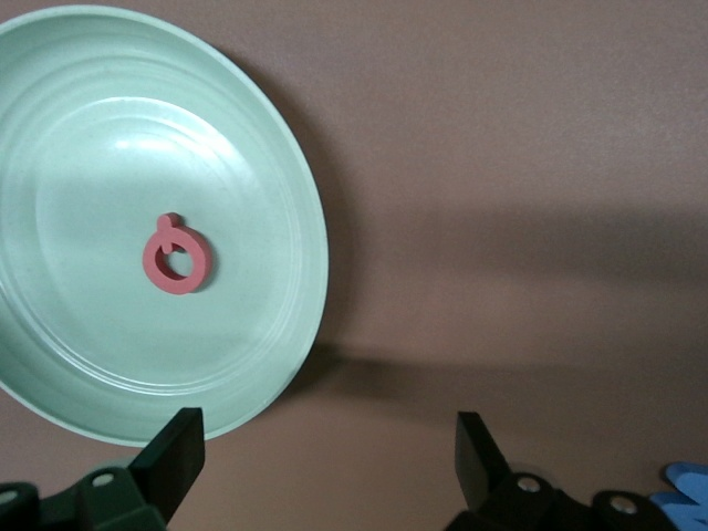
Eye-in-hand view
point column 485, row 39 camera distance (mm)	177
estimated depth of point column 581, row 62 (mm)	175
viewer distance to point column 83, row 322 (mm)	227
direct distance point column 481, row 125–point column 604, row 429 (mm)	161
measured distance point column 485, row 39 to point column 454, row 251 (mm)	91
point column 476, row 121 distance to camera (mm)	185
